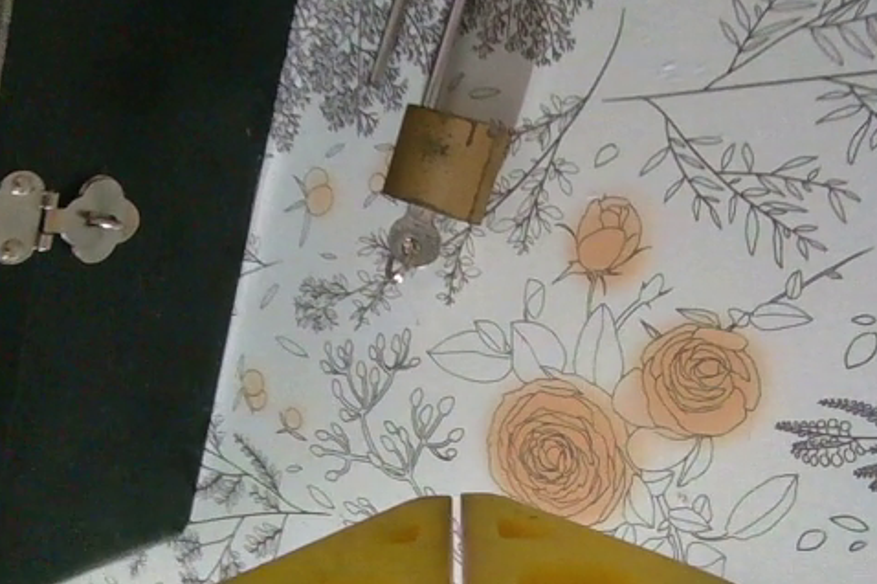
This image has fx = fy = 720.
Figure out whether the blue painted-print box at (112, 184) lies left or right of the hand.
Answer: left
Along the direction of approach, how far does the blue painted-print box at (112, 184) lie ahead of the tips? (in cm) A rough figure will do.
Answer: approximately 11 cm
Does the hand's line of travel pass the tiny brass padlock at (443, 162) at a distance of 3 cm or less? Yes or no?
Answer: yes
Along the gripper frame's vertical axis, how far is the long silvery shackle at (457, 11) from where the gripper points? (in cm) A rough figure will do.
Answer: up by 5 cm
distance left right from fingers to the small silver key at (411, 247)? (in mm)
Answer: left by 10 mm
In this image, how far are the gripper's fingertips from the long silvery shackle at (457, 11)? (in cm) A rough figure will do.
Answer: approximately 14 cm
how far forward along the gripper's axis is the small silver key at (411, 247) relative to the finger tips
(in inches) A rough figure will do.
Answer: approximately 5 in
